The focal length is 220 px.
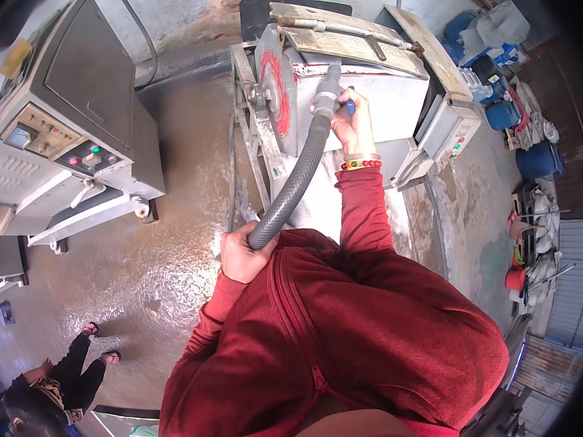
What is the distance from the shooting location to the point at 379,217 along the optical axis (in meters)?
0.336

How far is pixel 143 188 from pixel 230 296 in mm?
896

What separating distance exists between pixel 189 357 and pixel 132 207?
1.147 meters

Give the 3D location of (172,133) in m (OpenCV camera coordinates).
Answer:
(-0.815, -0.604, 1.318)

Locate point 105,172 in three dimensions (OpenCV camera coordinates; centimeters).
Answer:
(-67.3, -17.5, 59.2)

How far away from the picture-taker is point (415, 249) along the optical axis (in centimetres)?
152.7

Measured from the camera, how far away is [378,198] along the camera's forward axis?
1.090 feet

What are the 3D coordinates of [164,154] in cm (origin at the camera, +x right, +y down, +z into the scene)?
(-85.1, -43.8, 129.3)

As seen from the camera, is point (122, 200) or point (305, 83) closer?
point (305, 83)

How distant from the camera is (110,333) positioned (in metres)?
1.091

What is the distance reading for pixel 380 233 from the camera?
33.1 centimetres

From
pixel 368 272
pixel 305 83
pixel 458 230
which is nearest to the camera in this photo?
pixel 368 272

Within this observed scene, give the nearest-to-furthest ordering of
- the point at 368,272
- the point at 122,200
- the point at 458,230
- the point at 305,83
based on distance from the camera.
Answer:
the point at 368,272 < the point at 305,83 < the point at 122,200 < the point at 458,230

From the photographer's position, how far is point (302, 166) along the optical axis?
28.3cm

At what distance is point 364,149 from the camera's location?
331 mm

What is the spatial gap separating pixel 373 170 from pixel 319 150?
10.3cm

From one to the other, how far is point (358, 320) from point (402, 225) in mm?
1555

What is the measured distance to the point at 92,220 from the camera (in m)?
1.081

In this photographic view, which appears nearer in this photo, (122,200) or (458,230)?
(122,200)

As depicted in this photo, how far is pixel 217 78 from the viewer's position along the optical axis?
55.74 inches

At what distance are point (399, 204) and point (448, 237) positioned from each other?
64.3 cm

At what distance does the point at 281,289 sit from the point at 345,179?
0.694 ft
